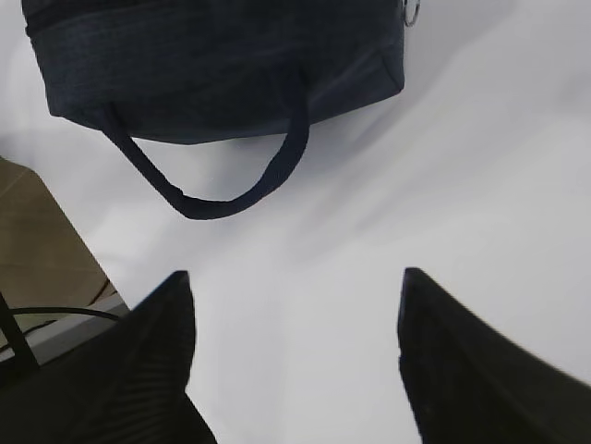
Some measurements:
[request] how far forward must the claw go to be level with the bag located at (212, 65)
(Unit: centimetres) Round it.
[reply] Approximately 17 cm.
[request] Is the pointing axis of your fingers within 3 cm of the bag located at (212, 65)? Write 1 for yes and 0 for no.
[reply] 0
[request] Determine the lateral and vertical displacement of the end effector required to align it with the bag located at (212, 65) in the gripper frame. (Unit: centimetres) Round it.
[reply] Left 4 cm / up 4 cm.
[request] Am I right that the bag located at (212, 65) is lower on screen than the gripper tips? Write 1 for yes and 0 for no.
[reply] 0.
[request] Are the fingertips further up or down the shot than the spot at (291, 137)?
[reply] Down.
